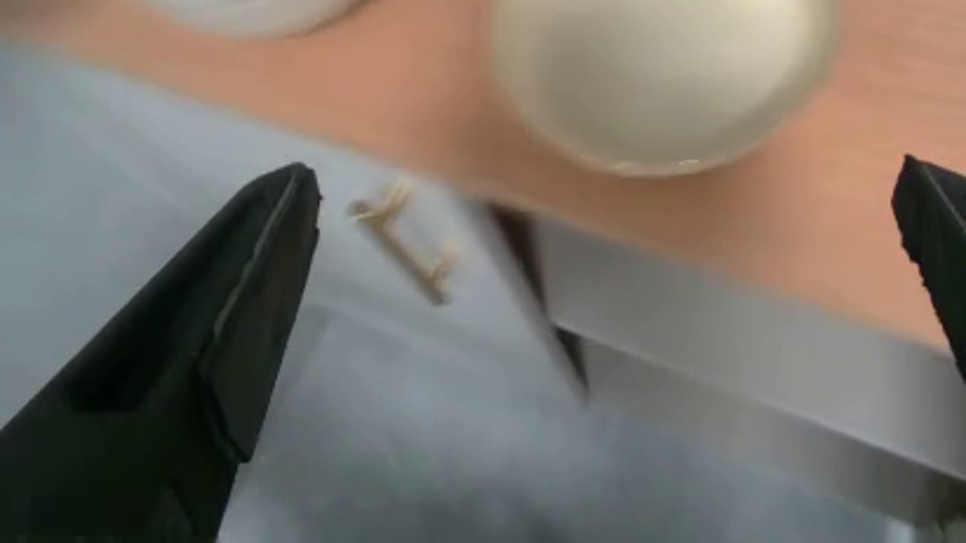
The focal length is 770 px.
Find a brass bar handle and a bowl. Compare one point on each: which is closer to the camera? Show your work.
Brass bar handle: pixel (377, 217), depth ≈ 44.5 cm
Bowl: pixel (663, 27), depth ≈ 35.0 cm
Depths: 35.0 < 44.5
Answer: bowl
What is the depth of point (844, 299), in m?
0.282
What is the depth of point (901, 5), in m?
0.333
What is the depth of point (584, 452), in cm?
101.7
